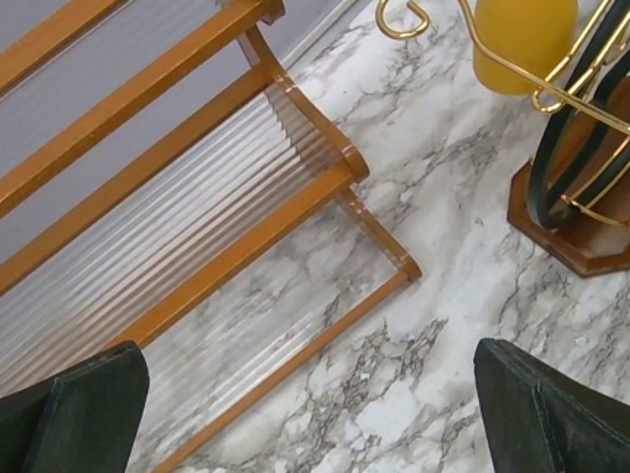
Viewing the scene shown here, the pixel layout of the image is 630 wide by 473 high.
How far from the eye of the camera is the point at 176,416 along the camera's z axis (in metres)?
0.552

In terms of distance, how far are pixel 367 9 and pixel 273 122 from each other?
0.193m

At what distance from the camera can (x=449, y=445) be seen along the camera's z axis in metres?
0.475

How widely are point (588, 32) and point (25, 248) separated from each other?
43.7cm

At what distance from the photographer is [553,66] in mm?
450

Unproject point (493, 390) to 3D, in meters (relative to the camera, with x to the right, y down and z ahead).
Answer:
(0.042, 0.036, 0.132)

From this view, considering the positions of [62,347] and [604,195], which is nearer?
[604,195]

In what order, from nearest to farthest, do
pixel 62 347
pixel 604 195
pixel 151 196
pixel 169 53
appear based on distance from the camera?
1. pixel 169 53
2. pixel 604 195
3. pixel 62 347
4. pixel 151 196

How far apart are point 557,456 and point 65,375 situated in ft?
0.308

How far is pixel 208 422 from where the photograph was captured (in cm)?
54.1

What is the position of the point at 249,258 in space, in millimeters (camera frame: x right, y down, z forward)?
(-48, 17, 427)

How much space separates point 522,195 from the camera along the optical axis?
0.543 meters

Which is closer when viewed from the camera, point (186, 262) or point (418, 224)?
point (418, 224)

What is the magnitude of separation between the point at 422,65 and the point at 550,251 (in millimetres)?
262

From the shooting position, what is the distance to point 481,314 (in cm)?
51.7

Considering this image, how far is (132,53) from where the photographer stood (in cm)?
40.3

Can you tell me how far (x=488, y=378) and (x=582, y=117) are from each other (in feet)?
1.636

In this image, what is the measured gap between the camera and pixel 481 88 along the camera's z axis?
24.46 inches

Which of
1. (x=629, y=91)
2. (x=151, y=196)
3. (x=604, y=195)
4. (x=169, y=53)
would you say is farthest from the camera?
(x=151, y=196)

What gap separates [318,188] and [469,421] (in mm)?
239

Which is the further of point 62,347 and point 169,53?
point 62,347

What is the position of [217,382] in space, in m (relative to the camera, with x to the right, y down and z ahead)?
(-0.095, 0.143, 0.556)

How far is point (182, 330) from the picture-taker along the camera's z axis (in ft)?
1.936
